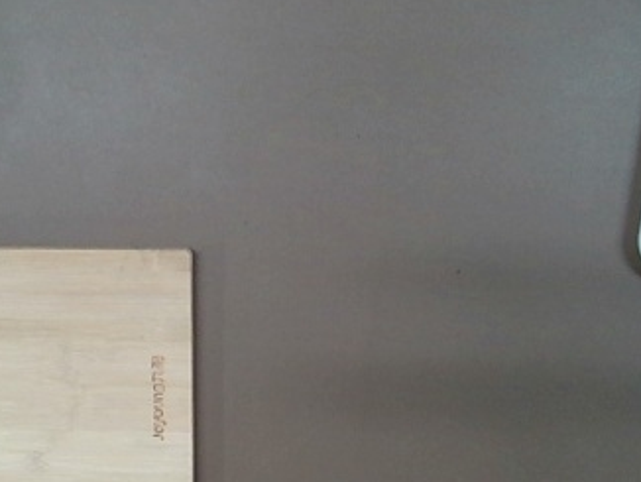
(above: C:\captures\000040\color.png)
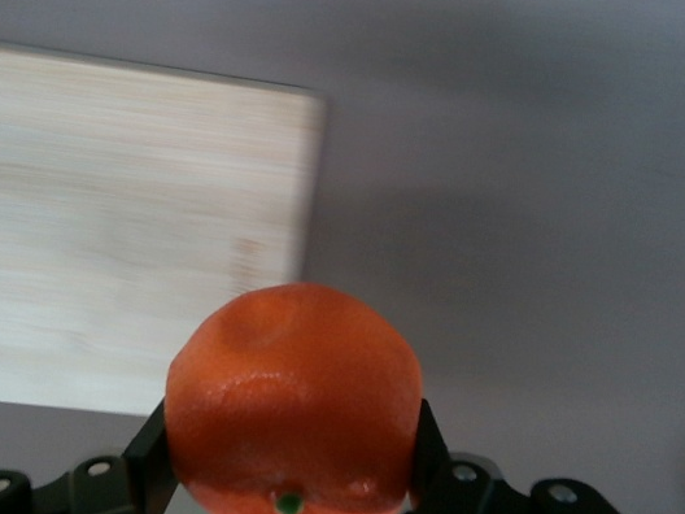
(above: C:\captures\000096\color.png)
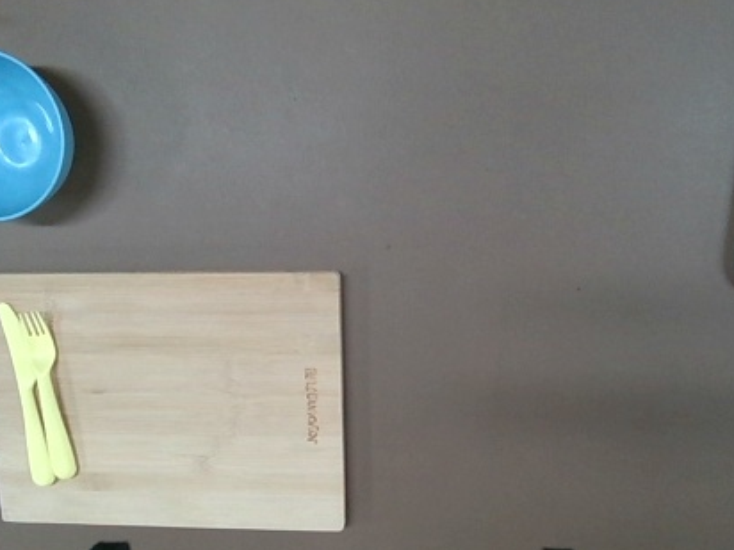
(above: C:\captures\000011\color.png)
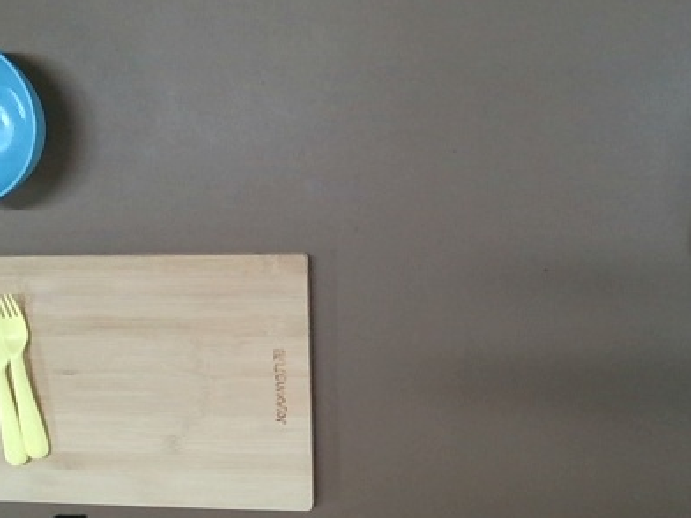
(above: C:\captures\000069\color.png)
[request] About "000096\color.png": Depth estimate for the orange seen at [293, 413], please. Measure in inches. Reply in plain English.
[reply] Depth: 4.7 in.
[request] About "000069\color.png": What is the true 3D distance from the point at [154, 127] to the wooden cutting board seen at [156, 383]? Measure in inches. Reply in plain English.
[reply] Roughly 8.9 in.
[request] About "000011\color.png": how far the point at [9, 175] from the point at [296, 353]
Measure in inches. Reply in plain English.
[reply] 11.4 in
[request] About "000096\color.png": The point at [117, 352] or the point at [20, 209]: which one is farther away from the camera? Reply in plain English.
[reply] It's the point at [117, 352].
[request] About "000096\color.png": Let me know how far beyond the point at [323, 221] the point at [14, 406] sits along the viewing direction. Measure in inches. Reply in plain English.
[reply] About 2.5 in.
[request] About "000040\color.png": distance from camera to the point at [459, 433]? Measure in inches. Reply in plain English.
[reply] That's 24.3 in.
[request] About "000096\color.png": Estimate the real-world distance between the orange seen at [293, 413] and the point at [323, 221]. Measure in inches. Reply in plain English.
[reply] Estimated: 7.0 in.
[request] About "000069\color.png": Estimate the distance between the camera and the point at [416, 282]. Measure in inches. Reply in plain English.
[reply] It's about 23.5 in away.
